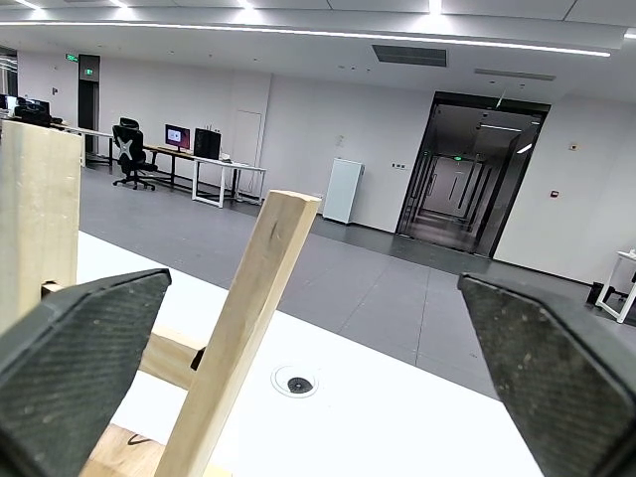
Judging by eye, the point at column 78, row 450 is 61mm from the camera.
Between the point at column 29, row 406 and the point at column 65, row 256, the one that comes first in depth is the point at column 29, row 406.
Measured from the camera, the point at column 221, row 325 is 131mm away.
The estimated depth of the point at column 117, row 443 from the camera is 229mm.
Measured from the camera, the closer of the point at column 466, row 420 and the point at column 100, row 359 is the point at column 100, row 359.
The actual distance between the point at column 221, row 325 and the point at column 100, row 359 is close to 64mm.
